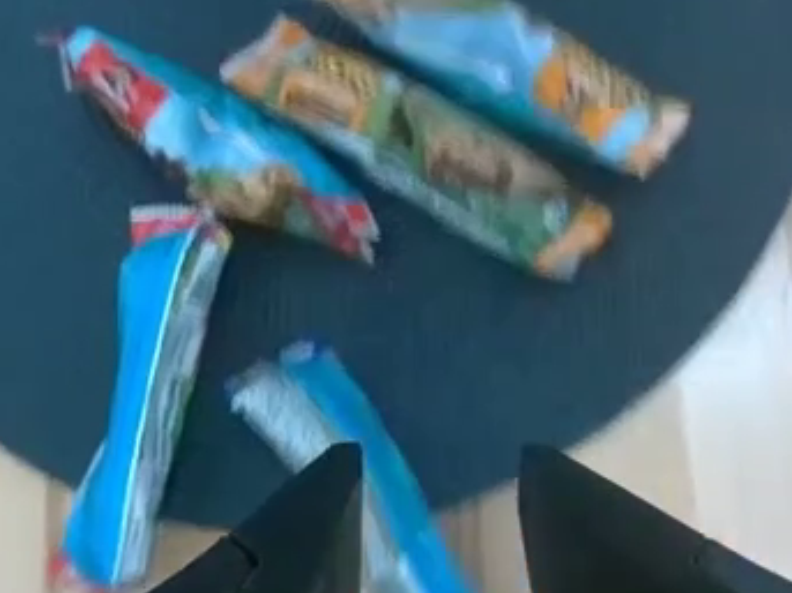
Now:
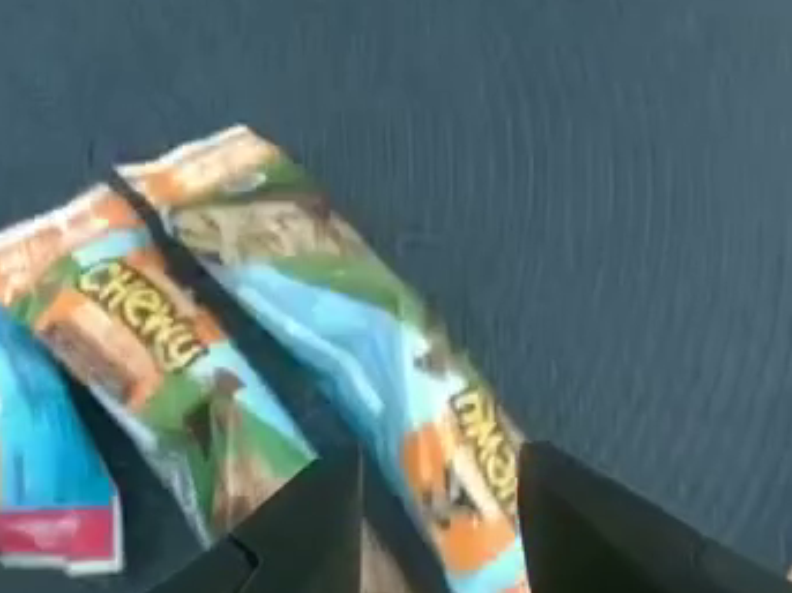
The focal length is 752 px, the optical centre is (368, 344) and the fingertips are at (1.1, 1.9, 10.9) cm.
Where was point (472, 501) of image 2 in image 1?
[590, 98]
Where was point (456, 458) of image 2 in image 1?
[571, 74]
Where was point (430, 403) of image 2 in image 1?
[542, 52]
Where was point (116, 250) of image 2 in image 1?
[307, 48]
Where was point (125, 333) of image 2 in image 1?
[334, 84]
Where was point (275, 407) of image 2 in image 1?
[442, 101]
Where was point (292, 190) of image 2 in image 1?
out of view
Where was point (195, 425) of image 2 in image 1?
[397, 124]
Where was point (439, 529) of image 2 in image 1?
[574, 123]
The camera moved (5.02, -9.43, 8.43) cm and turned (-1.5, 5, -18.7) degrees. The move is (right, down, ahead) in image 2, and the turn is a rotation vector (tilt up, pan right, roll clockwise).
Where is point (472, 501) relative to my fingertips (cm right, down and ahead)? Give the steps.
Match in image 1: (590, 98)
Lens distortion: small
With the camera's turn undone = (590, 98) rotated by (1.5, -5, 18.7) degrees = (591, 155)
Parallax in y = 155 - 501 = -346 px
Pixels from centre = 155 - 344 = -189 px
Depth = (focal length * move down - pixels from centre * move ahead) / parallax = (752 * (-9.43) - (-189) * 8.43) / (-346) = (-7091.36 - (-1593.27)) / (-346) = -5498.09 / (-346) = 15.9 cm
Right of the camera = (x - centre x) * depth / focal length = (472 - 368) * 15.9 / 752 = 2.2 cm
Down from the camera = (y - centre y) * depth / focal length = (501 - 344) * 15.9 / 752 = 3.3 cm
Offset = (right, down, depth) - fingertips = (2.2, 3.3, 15.9) - (1.1, 1.9, 10.9) = (1.1, 1.4, 5.0) cm
Would the fingertips close on that exact spot? no
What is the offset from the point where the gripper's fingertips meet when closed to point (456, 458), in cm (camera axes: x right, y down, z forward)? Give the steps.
Match in image 1: (571, 74)
Lens distortion: small
With the camera's turn undone = (571, 74) rotated by (1.5, -5, 18.7) degrees = (582, 127)
Parallax in y = 127 - 458 = -331 px
Pixels from centre = 127 - 344 = -217 px
Depth = (focal length * move down - pixels from centre * move ahead) / parallax = (752 * (-9.43) - (-217) * 8.43) / (-331) = (-7091.36 - (-1829.31)) / (-331) = -5262.05 / (-331) = 15.9 cm
Right of the camera = (x - centre x) * depth / focal length = (456 - 368) * 15.9 / 752 = 1.9 cm
Down from the camera = (y - centre y) * depth / focal length = (458 - 344) * 15.9 / 752 = 2.4 cm
Offset = (right, down, depth) - fingertips = (1.9, 2.4, 15.9) - (1.1, 1.9, 10.9) = (0.8, 0.5, 5.0) cm
Would the fingertips close on that exact spot? no
